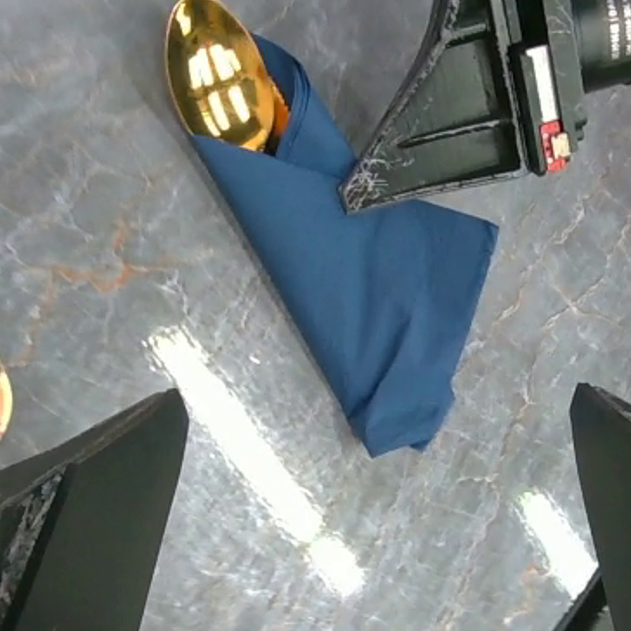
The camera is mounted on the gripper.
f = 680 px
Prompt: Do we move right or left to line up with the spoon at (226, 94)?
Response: left

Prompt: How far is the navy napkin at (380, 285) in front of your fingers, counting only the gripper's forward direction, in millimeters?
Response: 136 millimeters

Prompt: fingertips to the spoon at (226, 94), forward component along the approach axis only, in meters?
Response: 0.171 meters

